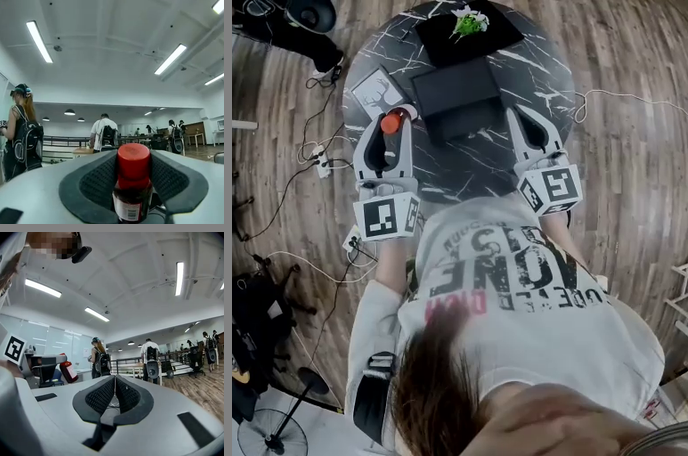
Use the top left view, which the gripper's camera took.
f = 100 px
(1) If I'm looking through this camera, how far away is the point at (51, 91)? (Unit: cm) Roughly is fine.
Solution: 328 cm.
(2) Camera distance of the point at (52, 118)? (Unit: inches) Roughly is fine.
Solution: Looks like 230 in.
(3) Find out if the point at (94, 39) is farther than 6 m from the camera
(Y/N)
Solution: N.
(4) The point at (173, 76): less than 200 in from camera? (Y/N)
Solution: Y.
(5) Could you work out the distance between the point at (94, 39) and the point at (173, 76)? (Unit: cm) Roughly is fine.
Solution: I get 353 cm.
